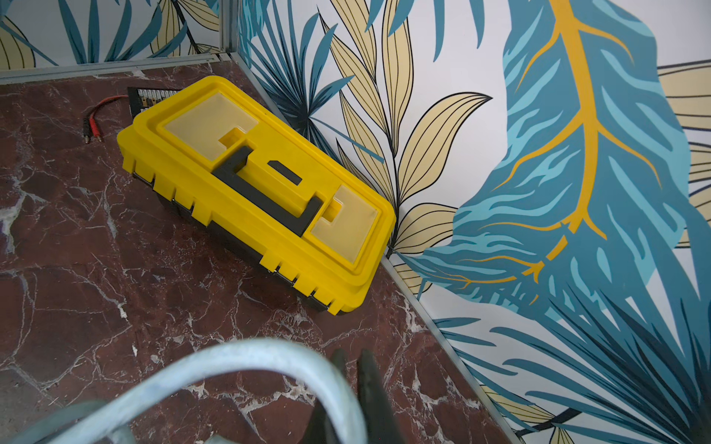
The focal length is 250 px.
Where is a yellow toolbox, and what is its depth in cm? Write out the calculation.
Position in the image: (218, 156)
Endpoints: (151, 107), (373, 274)
Size in pixels = √((373 - 151)² + (274 - 107)²) = 278 px
Physical size ≈ 33.4 cm
Distance = focal length · physical size / size in pixels = 250 · 33.4 / 278 = 30.0 cm
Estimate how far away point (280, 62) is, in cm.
57.6
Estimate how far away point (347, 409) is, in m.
0.07
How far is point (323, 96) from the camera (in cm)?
52.8
